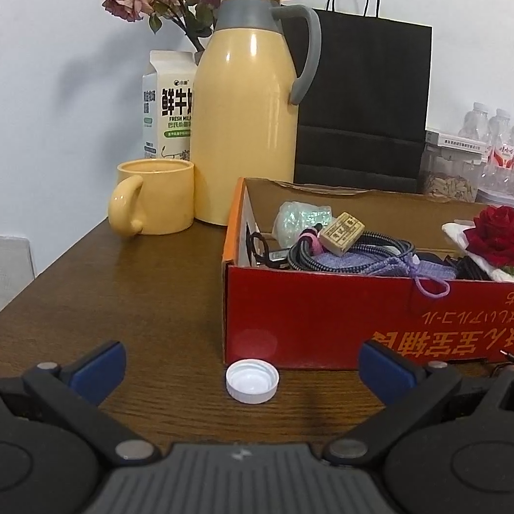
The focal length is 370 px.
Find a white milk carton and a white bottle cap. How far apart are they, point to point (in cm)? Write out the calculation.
White milk carton: pixel (167, 82), depth ≈ 47.0 cm
White bottle cap: pixel (251, 380), depth ≈ 20.0 cm
Difference across the image ≈ 33.3 cm
Depth difference = 47.0 − 20.0 = 27.0 cm
Total distance = √(difference across the image² + depth difference²) = √(33.3² + 27.0²) = 42.9 cm
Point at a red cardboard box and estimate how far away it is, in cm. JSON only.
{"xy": [284, 318], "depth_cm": 20.0}
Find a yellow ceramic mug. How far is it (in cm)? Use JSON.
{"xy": [151, 199], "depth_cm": 40.6}
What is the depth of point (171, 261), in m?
0.361
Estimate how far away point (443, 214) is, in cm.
40.2
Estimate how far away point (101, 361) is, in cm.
11.4
